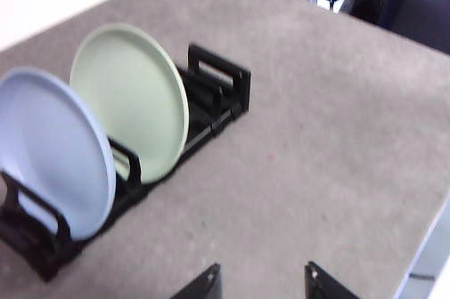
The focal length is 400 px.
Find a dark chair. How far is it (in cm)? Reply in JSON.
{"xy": [434, 20], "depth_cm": 145.5}
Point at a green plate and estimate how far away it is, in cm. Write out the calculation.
Position in the image: (131, 100)
Edge pixels: (92, 33), (180, 153)
Size in the image = √((180 − 92)² + (153 − 33)²) = 149 px
Actual size ≈ 18.4 cm
Distance = focal length × actual size ÷ size in the image = 400 × 18.4 ÷ 149 = 49.4 cm
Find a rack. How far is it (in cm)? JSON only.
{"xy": [205, 96], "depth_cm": 63.7}
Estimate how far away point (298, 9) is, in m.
0.897
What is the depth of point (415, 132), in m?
0.677
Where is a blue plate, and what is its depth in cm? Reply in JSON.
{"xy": [53, 151], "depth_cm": 47.7}
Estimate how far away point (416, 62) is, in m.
0.800
